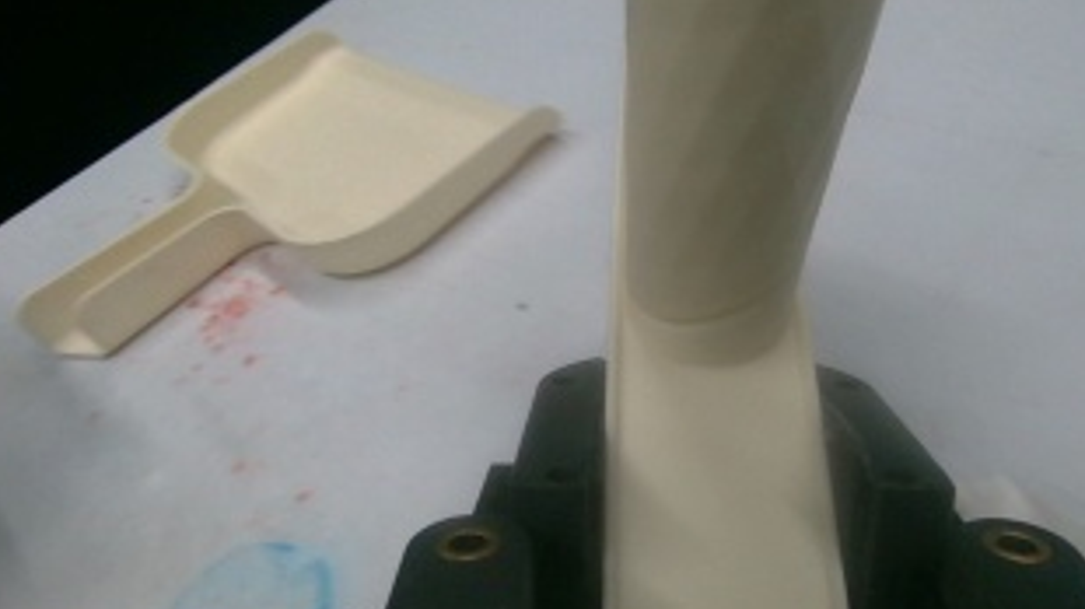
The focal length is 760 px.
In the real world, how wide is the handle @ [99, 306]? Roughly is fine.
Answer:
About 0.03m
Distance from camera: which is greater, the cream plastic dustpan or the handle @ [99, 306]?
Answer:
The cream plastic dustpan
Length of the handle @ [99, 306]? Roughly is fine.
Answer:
About 0.09m
